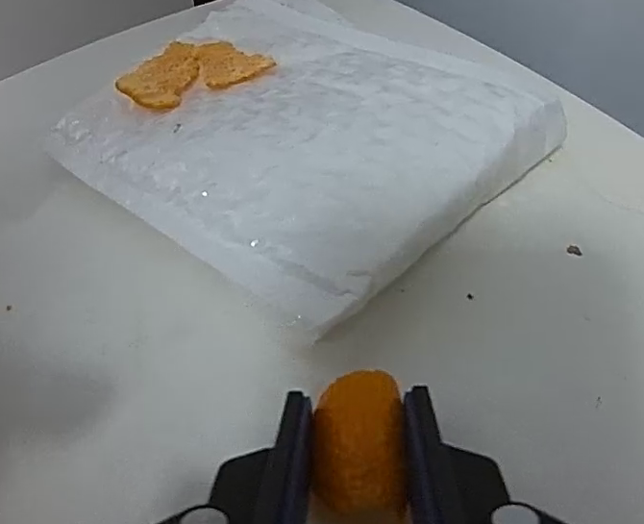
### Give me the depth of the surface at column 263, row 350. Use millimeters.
Estimated at 142 mm.

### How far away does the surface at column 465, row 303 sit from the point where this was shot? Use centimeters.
That's 15.1 cm.

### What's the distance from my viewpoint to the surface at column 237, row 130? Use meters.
Estimated at 0.182 m.

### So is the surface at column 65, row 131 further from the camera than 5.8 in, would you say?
yes

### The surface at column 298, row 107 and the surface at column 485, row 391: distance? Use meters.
They're about 0.106 m apart.

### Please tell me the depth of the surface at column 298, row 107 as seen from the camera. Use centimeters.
Depth: 18.5 cm.

